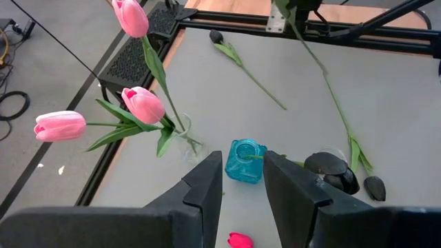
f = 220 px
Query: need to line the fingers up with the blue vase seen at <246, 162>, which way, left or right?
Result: That's right.
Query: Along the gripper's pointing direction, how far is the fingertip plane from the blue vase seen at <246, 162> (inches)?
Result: Roughly 9.1 inches ahead of the tips.
